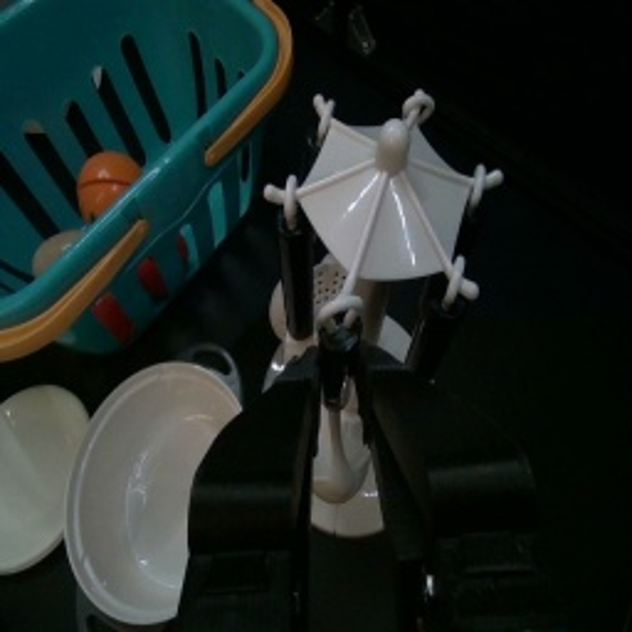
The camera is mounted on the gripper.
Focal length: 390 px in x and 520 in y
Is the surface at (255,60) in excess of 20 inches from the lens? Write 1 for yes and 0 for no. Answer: 0
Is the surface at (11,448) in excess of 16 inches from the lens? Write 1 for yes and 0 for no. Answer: 0
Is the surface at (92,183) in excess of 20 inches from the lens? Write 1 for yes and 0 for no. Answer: 0
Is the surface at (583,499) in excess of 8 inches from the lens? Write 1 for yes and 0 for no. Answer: 1
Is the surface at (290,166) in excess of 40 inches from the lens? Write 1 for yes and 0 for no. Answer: 0
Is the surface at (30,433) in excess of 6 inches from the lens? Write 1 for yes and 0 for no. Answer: 1
